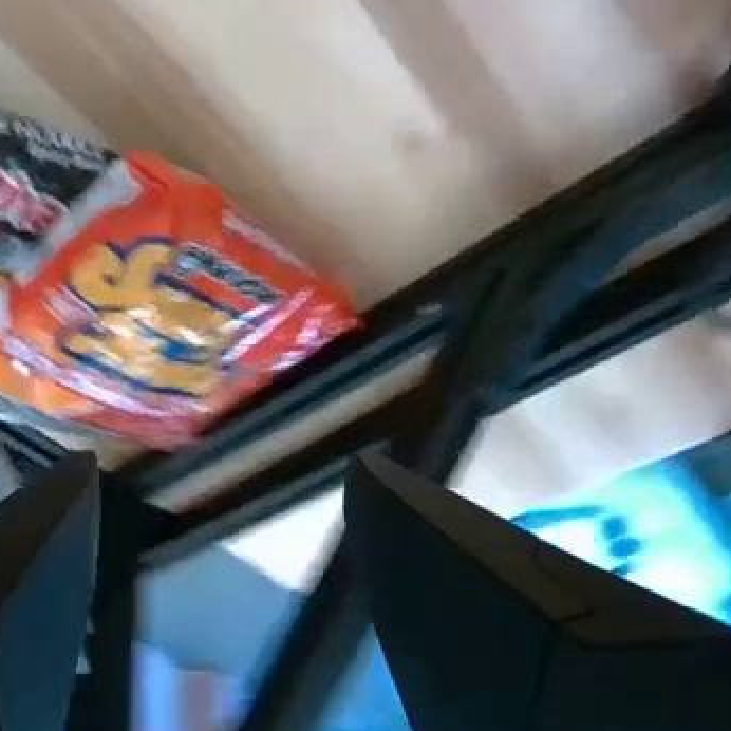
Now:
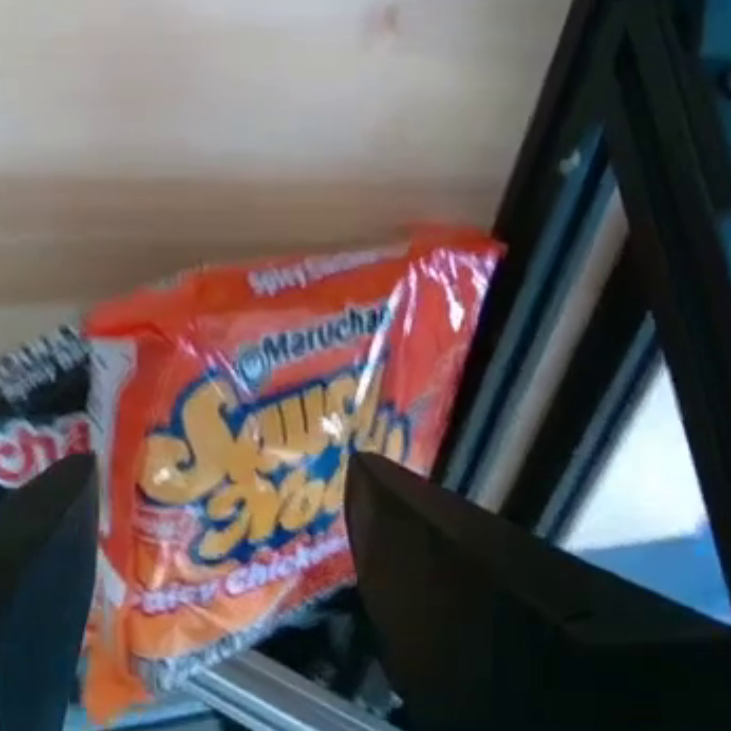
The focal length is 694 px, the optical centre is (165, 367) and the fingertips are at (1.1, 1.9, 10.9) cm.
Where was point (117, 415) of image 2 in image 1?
[93, 220]
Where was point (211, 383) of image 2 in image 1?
[163, 246]
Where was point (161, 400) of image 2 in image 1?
[128, 232]
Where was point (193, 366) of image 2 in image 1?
[162, 229]
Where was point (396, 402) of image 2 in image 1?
[234, 356]
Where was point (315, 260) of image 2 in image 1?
[266, 236]
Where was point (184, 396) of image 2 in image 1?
[144, 241]
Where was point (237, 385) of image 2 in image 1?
[175, 261]
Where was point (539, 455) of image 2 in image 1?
[261, 476]
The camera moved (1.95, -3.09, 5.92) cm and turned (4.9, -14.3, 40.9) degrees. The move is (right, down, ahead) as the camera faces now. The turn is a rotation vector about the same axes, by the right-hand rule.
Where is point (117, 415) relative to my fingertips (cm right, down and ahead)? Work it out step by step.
Match in image 1: (93, 220)
Lens distortion: small
Corrected for the turn = (93, 220) rotated by (-4.9, 14.3, -40.9) degrees = (195, 300)
Disparity in y = 300 - 415 = -115 px
Pixels from centre = 300 - 367 = -67 px
Depth = (focal length * move down - pixels from centre * move ahead) / disparity = (694 * (-3.09) - (-67) * 5.92) / (-115) = (-2144.46 - (-396.64)) / (-115) = -1747.82 / (-115) = 15.2 cm
Right of the camera = (x - centre x) * depth / focal length = (117 - 165) * 15.2 / 694 = -1.1 cm
Down from the camera = (y - centre y) * depth / focal length = (415 - 367) * 15.2 / 694 = 1.1 cm
Offset = (right, down, depth) - fingertips = (-1.1, 1.1, 15.2) - (1.1, 1.9, 10.9) = (-2.2, -0.8, 4.3) cm
If I closed now, would that point be between the fingertips? no
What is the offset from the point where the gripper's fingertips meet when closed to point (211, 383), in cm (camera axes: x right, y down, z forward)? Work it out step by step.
Match in image 1: (163, 246)
Lens distortion: small
Corrected for the turn = (163, 246) rotated by (-4.9, 14.3, -40.9) degrees = (264, 272)
Disparity in y = 272 - 383 = -111 px
Pixels from centre = 272 - 367 = -95 px
Depth = (focal length * move down - pixels from centre * move ahead) / disparity = (694 * (-3.09) - (-95) * 5.92) / (-111) = (-2144.46 - (-562.4)) / (-111) = -1582.06 / (-111) = 14.3 cm
Right of the camera = (x - centre x) * depth / focal length = (211 - 165) * 14.3 / 694 = 0.9 cm
Down from the camera = (y - centre y) * depth / focal length = (383 - 367) * 14.3 / 694 = 0.3 cm
Offset = (right, down, depth) - fingertips = (0.9, 0.3, 14.3) - (1.1, 1.9, 10.9) = (-0.2, -1.6, 3.4) cm
If I closed now, would that point be between the fingertips? no
